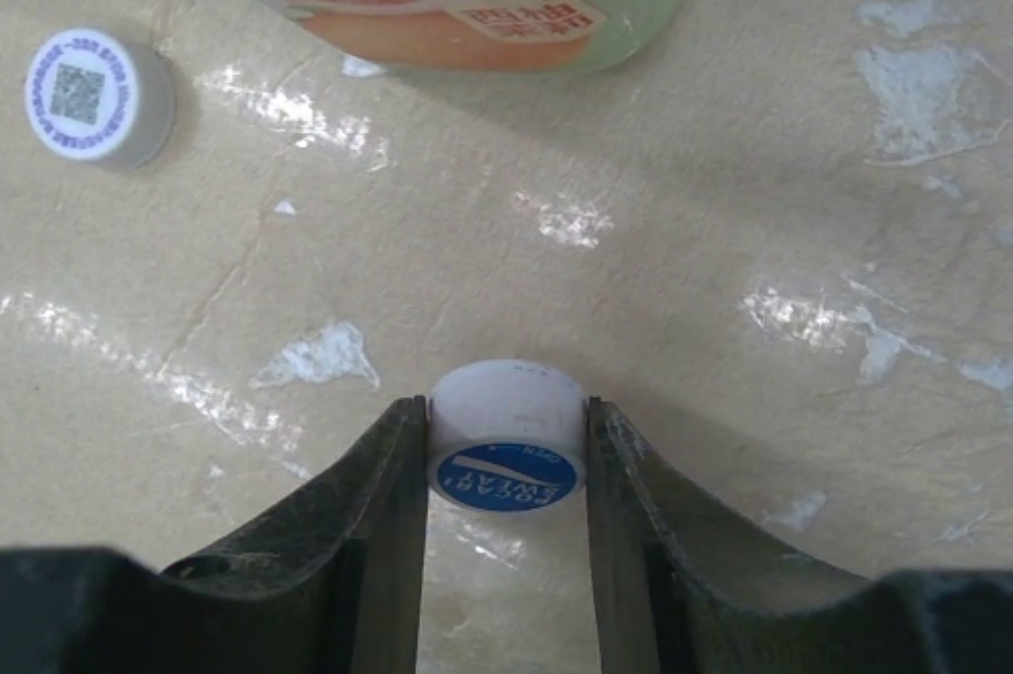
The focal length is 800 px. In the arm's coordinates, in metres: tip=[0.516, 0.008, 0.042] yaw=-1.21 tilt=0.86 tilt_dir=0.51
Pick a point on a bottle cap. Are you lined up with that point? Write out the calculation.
Bottle cap: at (99, 89)
Going straight down, the gripper lands at: (508, 418)
Gap right in the image ≈ -0.092 m
Gap up in the image ≈ 0.068 m
Image right, in the arm's axes = (cos(yaw), sin(yaw)) = (cos(-1.21), sin(-1.21)) = (0.353, -0.936)
Image up, in the arm's axes = (-sin(yaw), cos(yaw)) = (0.936, 0.353)
Move = gap right × image right + gap up × image up = -0.092 × (0.353, -0.936) + 0.068 × (0.936, 0.353) = (0.031, 0.110) m
New position = tip + move = (0.516, 0.008) + (0.031, 0.110) = (0.547, 0.118) m
Length of the move = √(0.031² + 0.110²) = 0.114 m
Lined up (within 0.02 m)? 0.114 ≥ 0.02, so no
